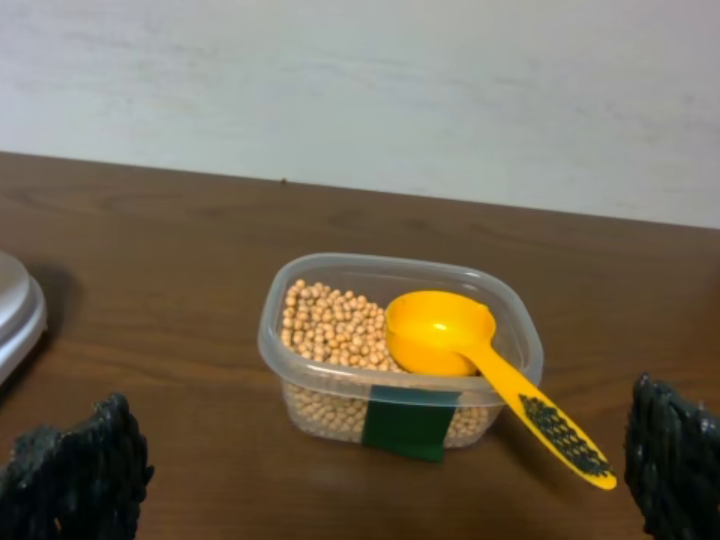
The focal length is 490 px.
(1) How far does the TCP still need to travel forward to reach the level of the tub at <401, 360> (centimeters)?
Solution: 16.1 cm
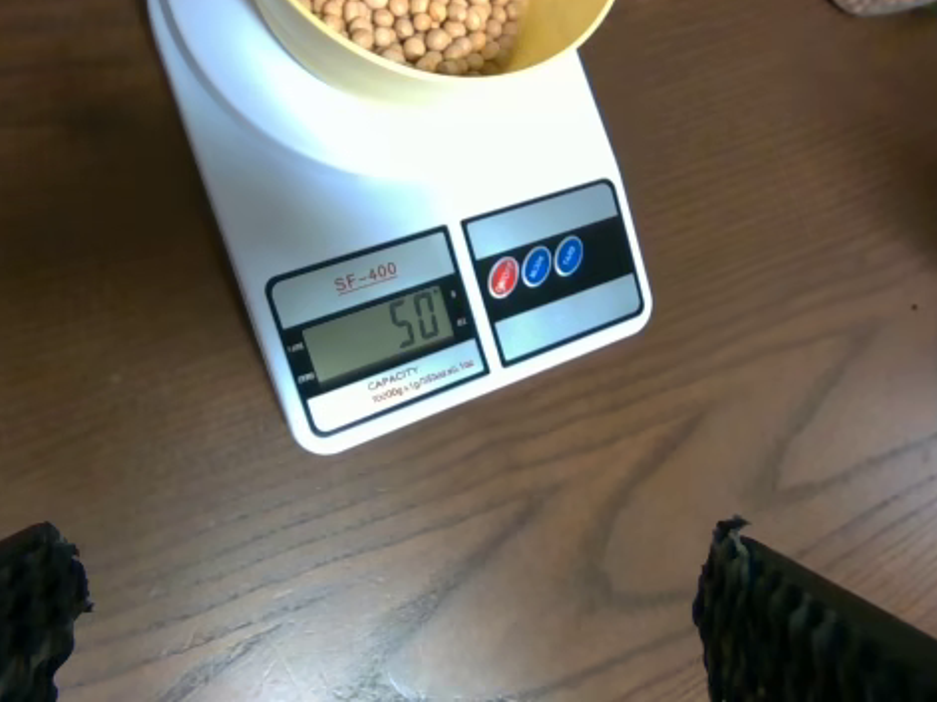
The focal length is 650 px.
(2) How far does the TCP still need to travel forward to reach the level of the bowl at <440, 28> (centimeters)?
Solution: 15.4 cm
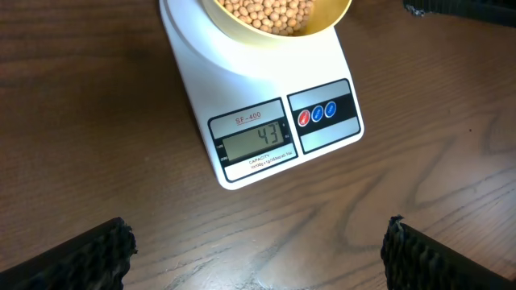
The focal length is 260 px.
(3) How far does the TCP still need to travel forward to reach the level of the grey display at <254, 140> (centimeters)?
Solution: 12.9 cm
